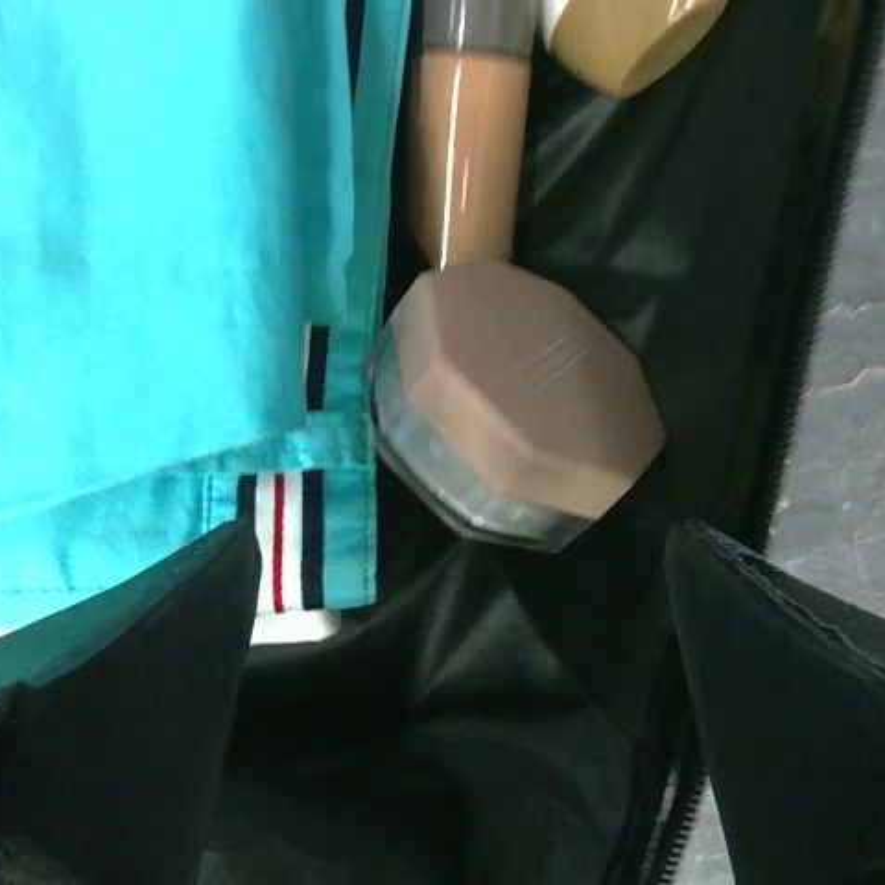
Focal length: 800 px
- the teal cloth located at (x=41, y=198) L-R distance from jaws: left 8cm
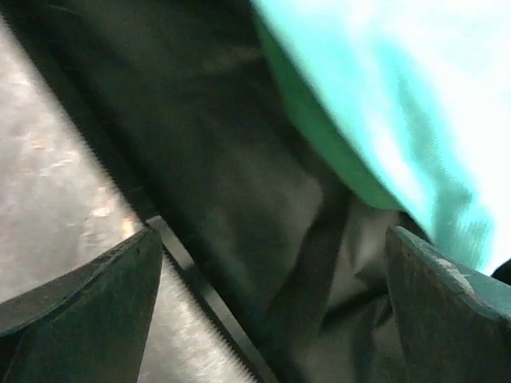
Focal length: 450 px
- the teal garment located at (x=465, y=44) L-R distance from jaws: right 6cm
